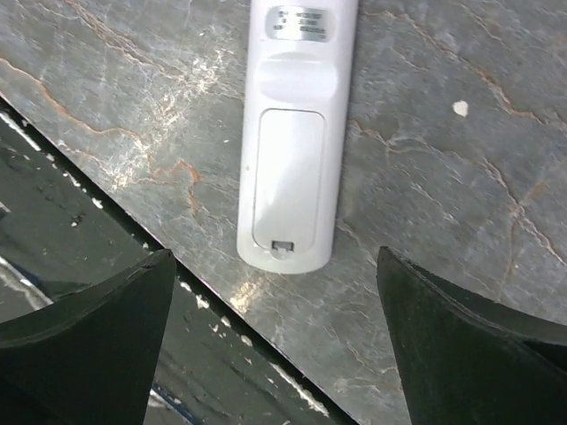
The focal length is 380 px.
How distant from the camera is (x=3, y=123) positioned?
188 mm

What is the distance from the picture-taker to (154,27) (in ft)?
0.58

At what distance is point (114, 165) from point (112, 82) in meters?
0.04

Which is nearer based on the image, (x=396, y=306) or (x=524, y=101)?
(x=396, y=306)

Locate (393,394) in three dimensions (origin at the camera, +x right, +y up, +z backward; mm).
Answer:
(60, -99, -208)

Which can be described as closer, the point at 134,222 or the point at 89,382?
the point at 89,382

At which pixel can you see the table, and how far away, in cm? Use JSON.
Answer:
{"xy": [507, 133], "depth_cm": 17.6}

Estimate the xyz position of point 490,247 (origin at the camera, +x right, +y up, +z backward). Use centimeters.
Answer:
(10.1, -1.7, -18.8)

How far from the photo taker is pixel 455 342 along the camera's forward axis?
0.08m

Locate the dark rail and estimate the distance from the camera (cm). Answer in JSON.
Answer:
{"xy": [10, 177], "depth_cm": 19.4}

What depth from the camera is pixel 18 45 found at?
181 mm

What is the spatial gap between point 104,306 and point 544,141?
19.2cm

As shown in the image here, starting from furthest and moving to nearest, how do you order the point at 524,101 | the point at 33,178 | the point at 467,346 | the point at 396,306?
the point at 33,178 → the point at 524,101 → the point at 396,306 → the point at 467,346

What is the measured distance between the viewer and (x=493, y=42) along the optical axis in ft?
0.55

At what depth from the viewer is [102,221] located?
196mm

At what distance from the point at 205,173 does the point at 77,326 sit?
11.9 cm

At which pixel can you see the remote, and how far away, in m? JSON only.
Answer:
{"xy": [294, 150], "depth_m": 0.164}

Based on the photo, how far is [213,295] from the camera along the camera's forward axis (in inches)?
8.00

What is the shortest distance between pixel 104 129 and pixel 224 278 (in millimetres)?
96

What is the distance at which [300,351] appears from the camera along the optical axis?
206 millimetres
